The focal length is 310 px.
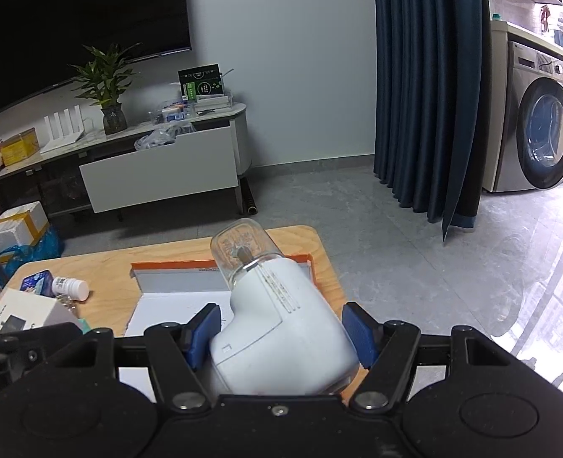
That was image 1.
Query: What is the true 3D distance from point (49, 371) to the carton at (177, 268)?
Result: Around 31.8 cm, point to point.
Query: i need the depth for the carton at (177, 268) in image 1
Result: Approximately 36.5 cm.
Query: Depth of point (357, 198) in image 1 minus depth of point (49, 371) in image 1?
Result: Something like 137.3 cm.
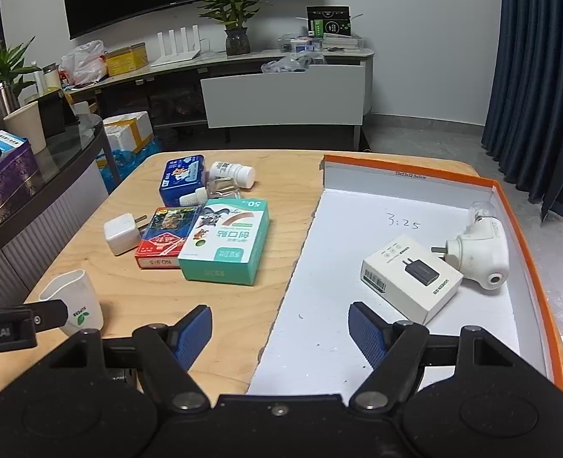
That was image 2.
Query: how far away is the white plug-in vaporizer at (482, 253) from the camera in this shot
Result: Close to 23.8 cm.
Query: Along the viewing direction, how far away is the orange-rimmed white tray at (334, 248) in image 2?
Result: 31.9 cm.
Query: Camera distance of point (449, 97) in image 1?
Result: Close to 94.1 cm.
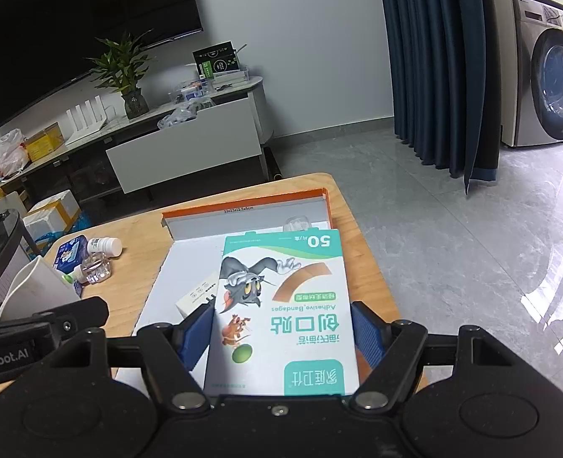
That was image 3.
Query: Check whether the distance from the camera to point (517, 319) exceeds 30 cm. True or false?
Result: True
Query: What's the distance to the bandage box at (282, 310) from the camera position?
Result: About 13.9 cm.
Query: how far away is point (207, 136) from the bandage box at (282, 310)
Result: Approximately 109.2 cm.
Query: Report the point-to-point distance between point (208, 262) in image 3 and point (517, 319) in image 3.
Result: Somewhere around 74.4 cm.
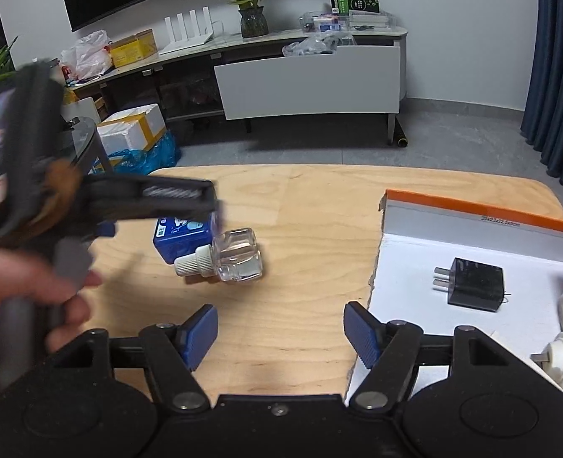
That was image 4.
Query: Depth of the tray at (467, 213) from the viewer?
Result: Roughly 23.6 cm.
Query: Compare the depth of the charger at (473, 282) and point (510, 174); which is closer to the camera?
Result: That would be the charger at (473, 282).
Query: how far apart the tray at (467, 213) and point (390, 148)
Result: Around 97.5 cm, point to point.
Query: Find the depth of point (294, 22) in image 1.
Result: Around 125.6 cm.
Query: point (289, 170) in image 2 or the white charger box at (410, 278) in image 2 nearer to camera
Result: The white charger box at (410, 278) in image 2 is the nearer one.
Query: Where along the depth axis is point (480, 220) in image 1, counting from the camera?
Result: Roughly 119.5 cm from the viewpoint.
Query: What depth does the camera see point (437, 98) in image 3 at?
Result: It's 105.9 cm away.
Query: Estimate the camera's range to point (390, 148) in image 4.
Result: That's 112.9 cm.
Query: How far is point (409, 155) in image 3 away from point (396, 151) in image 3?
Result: I'd say 8.2 cm.
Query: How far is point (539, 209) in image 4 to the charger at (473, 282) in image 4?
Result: About 19.0 cm.
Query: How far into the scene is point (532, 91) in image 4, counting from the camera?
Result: 97.1 cm or so.
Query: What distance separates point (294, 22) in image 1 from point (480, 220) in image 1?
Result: I'd say 124.8 cm.
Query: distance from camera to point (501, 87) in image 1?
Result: That's 110.7 cm.
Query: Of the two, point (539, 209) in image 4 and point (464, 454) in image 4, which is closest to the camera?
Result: It's point (464, 454) in image 4.
